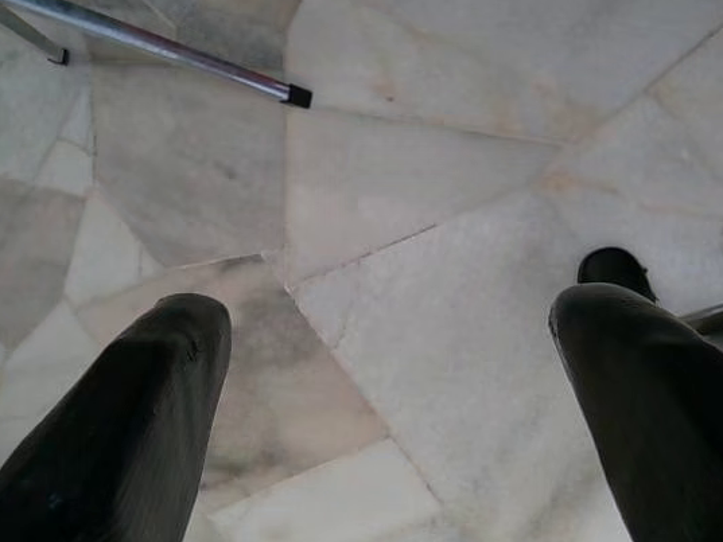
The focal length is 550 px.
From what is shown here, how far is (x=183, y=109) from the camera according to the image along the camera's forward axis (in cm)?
73.7

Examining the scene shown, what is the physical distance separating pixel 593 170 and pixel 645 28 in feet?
0.51

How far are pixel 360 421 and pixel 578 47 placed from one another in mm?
499

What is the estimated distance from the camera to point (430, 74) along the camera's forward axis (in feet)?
2.10

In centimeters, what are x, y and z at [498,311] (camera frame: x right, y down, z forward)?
(15.8, 4.7, 62.9)

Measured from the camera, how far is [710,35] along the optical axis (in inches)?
22.33

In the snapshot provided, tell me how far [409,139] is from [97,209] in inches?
18.36

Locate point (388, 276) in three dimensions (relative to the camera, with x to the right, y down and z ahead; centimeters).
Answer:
(3.3, 0.7, 66.5)

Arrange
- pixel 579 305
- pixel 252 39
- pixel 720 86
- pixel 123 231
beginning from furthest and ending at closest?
pixel 123 231
pixel 252 39
pixel 720 86
pixel 579 305

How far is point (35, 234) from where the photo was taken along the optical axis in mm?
844

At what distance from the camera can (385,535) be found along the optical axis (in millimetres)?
682

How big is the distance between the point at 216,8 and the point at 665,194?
0.58 metres

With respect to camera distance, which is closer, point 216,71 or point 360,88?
point 216,71

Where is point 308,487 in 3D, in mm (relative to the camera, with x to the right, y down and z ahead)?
(-68, 284, 711)

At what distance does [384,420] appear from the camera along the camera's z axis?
0.67m

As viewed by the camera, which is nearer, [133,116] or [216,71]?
[216,71]

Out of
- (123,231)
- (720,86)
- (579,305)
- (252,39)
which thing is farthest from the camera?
(123,231)

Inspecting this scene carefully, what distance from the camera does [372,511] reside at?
2.249 ft

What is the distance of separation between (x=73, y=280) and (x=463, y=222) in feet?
1.92

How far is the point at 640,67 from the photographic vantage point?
0.58 metres

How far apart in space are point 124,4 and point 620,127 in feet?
2.16

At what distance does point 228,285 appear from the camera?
73.1 cm

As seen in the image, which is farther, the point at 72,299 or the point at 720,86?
the point at 72,299
